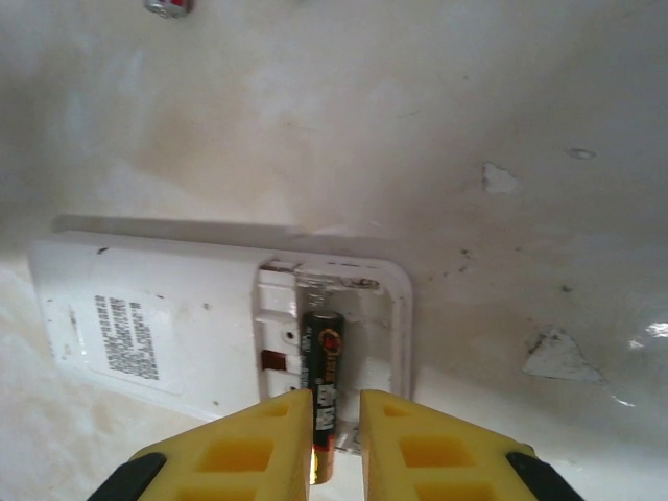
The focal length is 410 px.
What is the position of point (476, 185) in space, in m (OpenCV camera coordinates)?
(0.031, -0.015, 0.090)

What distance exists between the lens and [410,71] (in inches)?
3.52

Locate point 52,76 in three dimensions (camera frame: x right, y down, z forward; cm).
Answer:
(-9.2, -5.8, 13.2)

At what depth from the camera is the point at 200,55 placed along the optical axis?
0.357ft

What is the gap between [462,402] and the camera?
0.341ft

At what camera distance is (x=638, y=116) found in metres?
0.076

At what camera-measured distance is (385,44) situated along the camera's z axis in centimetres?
9.0

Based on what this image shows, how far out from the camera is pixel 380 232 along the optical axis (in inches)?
4.00

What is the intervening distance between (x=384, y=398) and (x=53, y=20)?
5.79 inches

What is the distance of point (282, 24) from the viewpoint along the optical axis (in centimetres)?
9.8

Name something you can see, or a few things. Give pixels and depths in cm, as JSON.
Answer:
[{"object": "face-down remote", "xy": [157, 314], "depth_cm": 11.5}]

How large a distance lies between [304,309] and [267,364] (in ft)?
0.062

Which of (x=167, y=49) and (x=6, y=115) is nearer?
(x=167, y=49)

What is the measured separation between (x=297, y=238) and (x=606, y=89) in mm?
75

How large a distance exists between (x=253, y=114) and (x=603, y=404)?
10.9 centimetres

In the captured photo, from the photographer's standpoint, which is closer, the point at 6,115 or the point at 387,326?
the point at 387,326

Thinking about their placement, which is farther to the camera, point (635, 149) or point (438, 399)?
point (438, 399)

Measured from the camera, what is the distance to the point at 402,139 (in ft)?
0.308
